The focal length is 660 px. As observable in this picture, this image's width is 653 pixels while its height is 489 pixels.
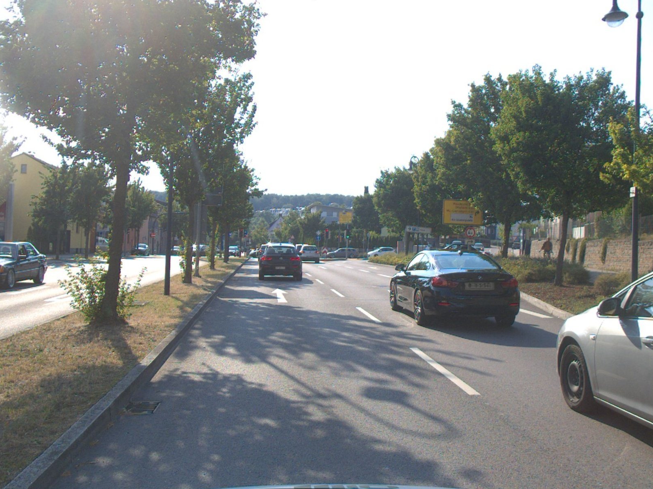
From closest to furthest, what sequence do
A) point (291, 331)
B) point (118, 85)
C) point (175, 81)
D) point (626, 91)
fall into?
point (175, 81) < point (118, 85) < point (291, 331) < point (626, 91)

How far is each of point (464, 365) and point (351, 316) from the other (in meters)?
5.45

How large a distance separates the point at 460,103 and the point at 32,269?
67.3 feet

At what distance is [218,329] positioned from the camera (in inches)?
453

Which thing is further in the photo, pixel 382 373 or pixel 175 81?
pixel 175 81

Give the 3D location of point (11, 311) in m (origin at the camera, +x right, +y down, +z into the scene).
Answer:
(-6.64, 1.34, 13.74)

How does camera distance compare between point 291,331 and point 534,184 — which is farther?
point 534,184

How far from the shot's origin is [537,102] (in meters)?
20.8

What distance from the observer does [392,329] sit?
1191cm

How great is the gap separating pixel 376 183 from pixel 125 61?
1787 inches

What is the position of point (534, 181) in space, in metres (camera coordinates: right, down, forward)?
(6.46, -1.86, 20.64)

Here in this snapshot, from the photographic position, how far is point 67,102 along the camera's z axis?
861 cm

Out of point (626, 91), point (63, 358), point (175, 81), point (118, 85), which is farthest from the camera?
point (626, 91)

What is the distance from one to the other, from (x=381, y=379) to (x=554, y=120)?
1529 centimetres

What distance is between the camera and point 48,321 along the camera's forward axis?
11094 mm

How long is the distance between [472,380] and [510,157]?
15.1 meters

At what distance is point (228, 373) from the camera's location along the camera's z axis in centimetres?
765

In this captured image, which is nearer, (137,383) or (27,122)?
(137,383)

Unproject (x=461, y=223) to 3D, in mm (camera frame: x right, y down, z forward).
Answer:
(7855, -1177, 38560)

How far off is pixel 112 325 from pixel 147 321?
0.80 metres

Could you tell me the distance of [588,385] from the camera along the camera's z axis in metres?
6.08

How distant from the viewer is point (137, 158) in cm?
1062

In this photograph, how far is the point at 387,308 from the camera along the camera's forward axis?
51.7 ft
